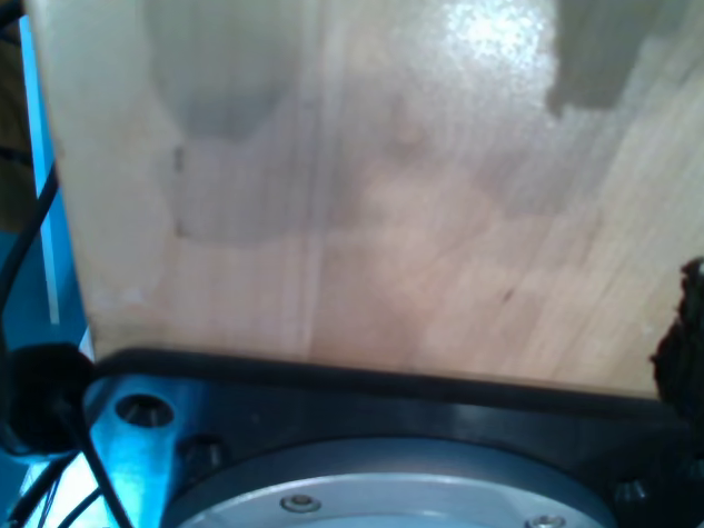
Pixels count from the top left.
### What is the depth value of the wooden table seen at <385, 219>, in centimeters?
~11.3 cm

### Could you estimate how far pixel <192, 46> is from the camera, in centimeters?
~9.3 cm

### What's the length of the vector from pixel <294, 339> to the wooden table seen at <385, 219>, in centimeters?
~3.5 cm

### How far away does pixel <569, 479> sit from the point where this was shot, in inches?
~5.9 in

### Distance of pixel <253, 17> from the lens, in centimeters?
~9.0 cm

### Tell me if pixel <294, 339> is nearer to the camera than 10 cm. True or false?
false

